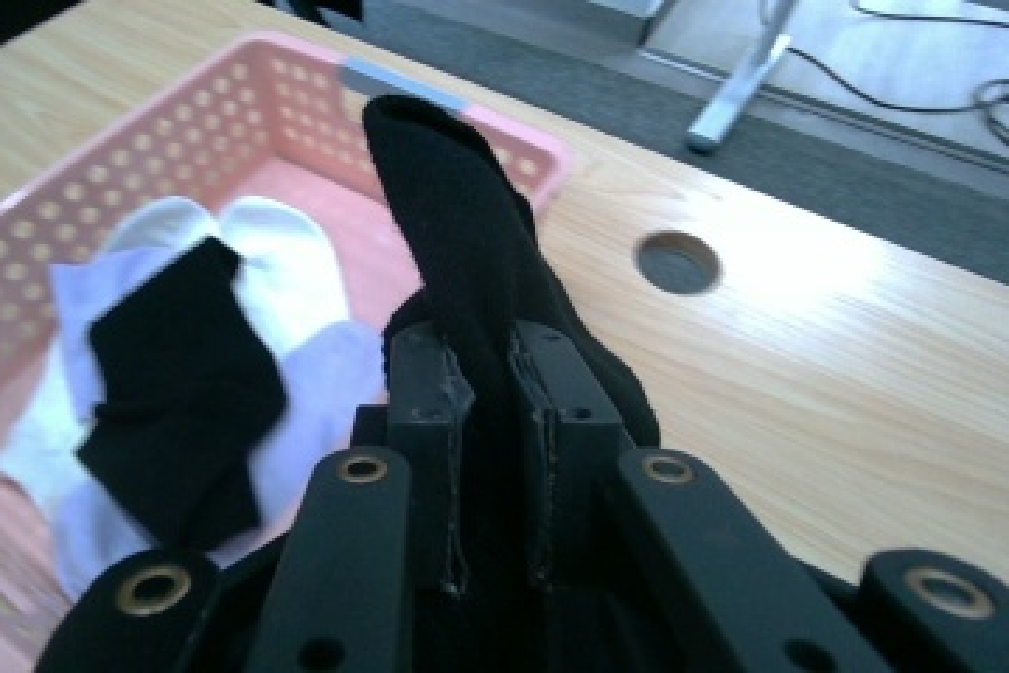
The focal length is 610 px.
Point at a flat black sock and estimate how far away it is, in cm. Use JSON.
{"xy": [177, 385], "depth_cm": 28.2}
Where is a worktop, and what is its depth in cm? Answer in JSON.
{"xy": [679, 262], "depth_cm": 36.9}
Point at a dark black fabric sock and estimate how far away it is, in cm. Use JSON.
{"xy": [447, 197], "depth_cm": 10.1}
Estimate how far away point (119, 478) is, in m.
0.263
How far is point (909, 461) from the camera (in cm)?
28.8
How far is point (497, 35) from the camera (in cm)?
156.8
